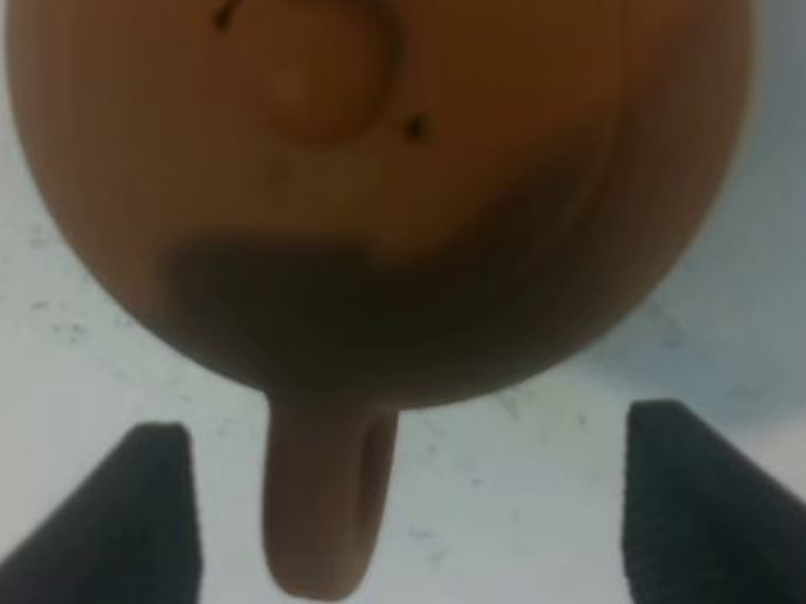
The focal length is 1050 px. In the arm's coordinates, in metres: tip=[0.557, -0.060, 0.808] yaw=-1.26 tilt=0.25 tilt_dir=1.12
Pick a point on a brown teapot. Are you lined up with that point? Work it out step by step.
Brown teapot: pixel (378, 52)
Going straight down, the gripper lands at: (382, 450)
Gap right in the image ≈ 0.000 m
Gap up in the image ≈ 0.045 m
Image right, in the arm's axes = (cos(yaw), sin(yaw)) = (cos(-1.26), sin(-1.26)) = (0.306, -0.952)
Image up, in the arm's axes = (-sin(yaw), cos(yaw)) = (0.952, 0.306)
Move = gap right * image right + gap up * image up = 0.000 * (0.306, -0.952) + 0.045 * (0.952, 0.306) = (0.043, 0.014) m
Target = tip + move = (0.557, -0.060) + (0.043, 0.014) = (0.600, -0.046) m
Distance to move = sqrt(0.043^2 + 0.014^2) = 0.045 m
Lined up (within 0.02 m)? 0.045 >= 0.02, so no
